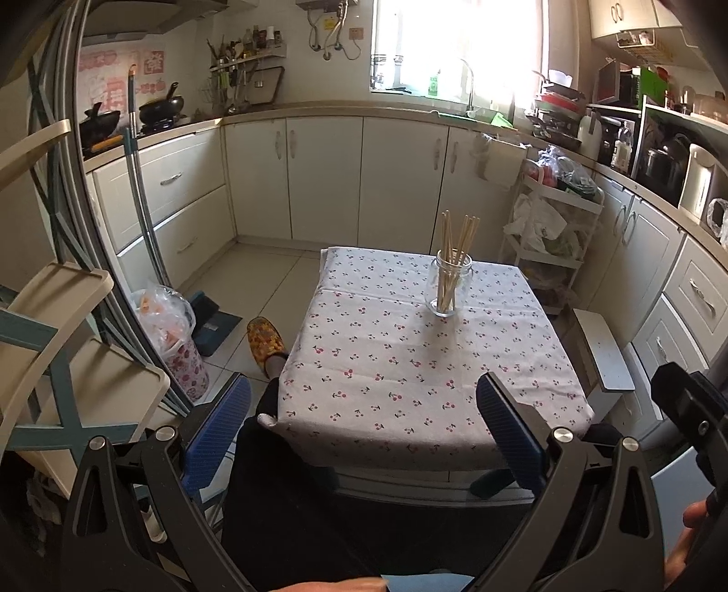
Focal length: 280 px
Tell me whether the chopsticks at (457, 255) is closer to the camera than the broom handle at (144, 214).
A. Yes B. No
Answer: A. Yes
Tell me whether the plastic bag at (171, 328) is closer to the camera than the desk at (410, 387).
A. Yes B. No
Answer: B. No
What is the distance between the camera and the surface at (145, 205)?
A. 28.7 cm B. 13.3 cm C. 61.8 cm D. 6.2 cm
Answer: C. 61.8 cm
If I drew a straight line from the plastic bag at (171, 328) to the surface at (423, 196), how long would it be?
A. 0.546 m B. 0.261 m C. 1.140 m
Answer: C. 1.140 m
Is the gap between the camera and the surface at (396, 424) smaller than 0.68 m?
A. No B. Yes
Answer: B. Yes
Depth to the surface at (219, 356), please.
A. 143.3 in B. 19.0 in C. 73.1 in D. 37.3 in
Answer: D. 37.3 in
